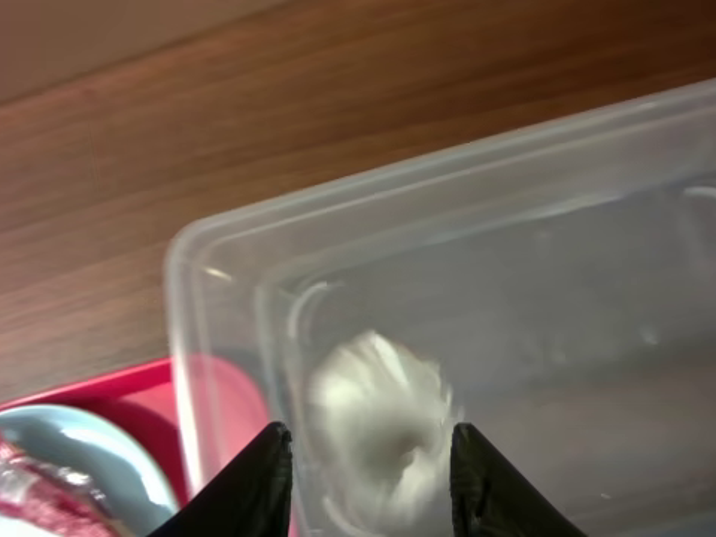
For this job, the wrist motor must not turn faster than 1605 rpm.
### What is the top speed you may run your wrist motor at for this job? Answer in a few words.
1605 rpm

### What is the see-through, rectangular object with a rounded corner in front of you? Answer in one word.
Container

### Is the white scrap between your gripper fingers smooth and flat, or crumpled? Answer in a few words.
It is crumpled

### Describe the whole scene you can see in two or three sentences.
A clear plastic container sits on a brown wood-grain surface, with a white crumpled scrap inside it near my dark gripper fingers. At the lower left, a pinkish-red item lies beside and partly behind the container, with a round pale blue dish holding something red and white.

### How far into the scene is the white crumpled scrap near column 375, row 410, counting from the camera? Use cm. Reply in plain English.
The depth is 27.3 centimetres.

